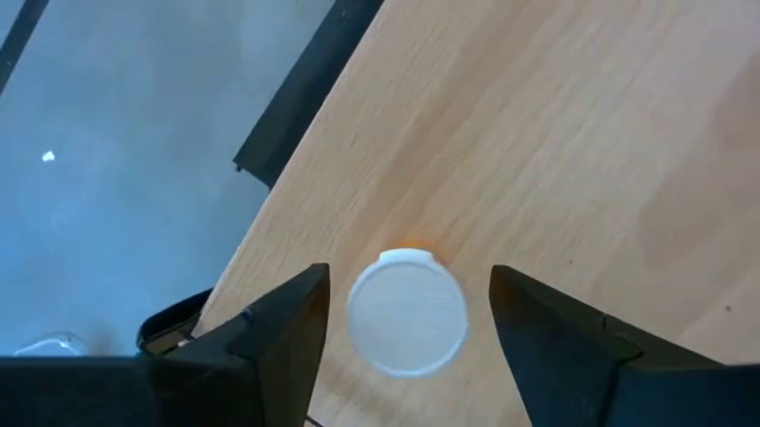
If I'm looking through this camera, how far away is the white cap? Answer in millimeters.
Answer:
Approximately 82 millimetres.
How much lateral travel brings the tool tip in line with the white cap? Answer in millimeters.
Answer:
Maybe 5 millimetres left.
